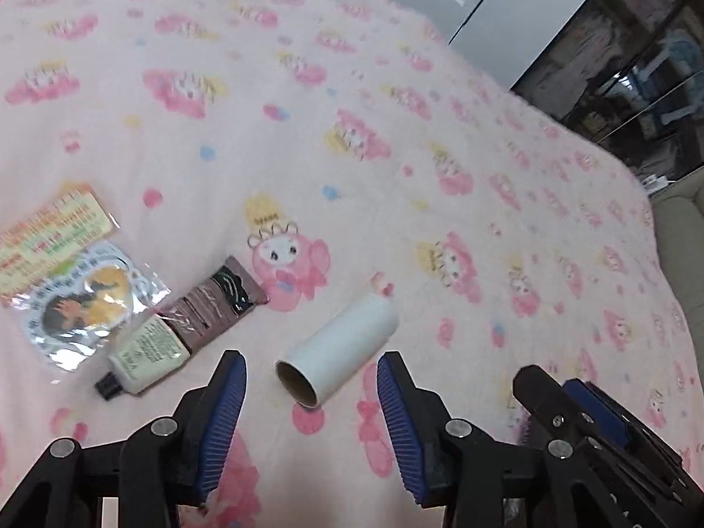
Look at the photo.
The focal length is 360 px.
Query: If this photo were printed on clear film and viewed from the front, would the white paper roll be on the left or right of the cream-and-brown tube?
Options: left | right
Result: right
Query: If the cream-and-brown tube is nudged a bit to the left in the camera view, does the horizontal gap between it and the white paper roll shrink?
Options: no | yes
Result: no
